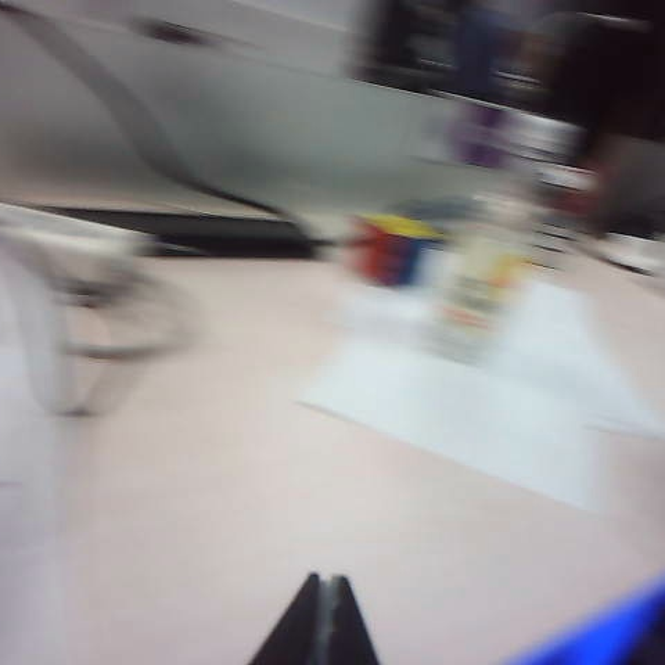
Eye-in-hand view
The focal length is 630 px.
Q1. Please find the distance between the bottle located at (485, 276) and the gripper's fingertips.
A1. Approximately 0.42 m.

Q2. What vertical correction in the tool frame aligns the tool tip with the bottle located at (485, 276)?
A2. 0.12 m down.

